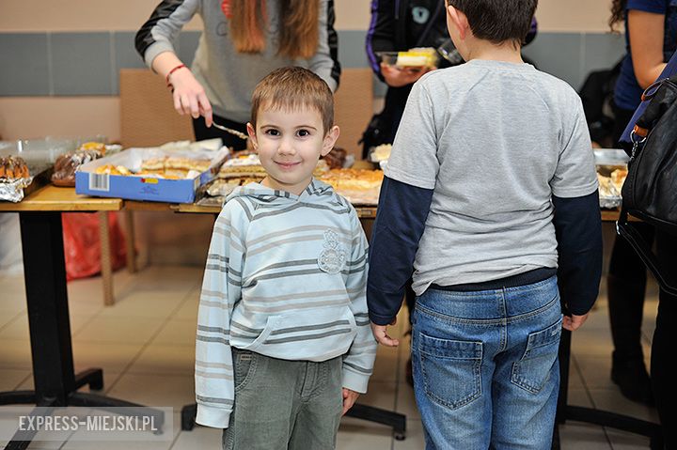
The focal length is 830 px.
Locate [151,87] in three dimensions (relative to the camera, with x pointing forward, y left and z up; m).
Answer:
(3.94, 0.89, 0.65)

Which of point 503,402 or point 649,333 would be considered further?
point 649,333

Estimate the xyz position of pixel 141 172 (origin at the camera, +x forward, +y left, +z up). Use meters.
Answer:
(2.37, 0.56, 0.15)

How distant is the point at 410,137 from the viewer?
154 centimetres

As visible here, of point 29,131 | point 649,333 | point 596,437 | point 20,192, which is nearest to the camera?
point 20,192

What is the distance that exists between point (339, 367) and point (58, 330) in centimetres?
114

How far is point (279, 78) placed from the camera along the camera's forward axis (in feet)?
5.48

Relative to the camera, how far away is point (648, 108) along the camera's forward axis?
5.57 feet

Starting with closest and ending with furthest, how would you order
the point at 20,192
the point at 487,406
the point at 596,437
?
the point at 487,406 → the point at 20,192 → the point at 596,437

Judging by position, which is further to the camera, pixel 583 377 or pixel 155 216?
pixel 155 216

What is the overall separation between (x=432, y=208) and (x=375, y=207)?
60 centimetres

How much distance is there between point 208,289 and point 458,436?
1.90ft

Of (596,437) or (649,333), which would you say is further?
(649,333)

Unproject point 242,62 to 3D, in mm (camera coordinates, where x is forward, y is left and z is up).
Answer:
(2713, 315, 532)

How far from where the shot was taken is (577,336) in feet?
11.3

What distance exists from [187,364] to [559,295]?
65.7 inches

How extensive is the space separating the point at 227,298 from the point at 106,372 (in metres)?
1.55

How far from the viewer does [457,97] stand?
1.52 m

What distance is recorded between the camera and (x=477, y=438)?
167cm

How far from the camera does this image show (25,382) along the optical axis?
9.56ft

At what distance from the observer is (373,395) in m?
2.84

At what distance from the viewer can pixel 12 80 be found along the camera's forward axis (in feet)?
13.7

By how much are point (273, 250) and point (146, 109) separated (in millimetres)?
2504
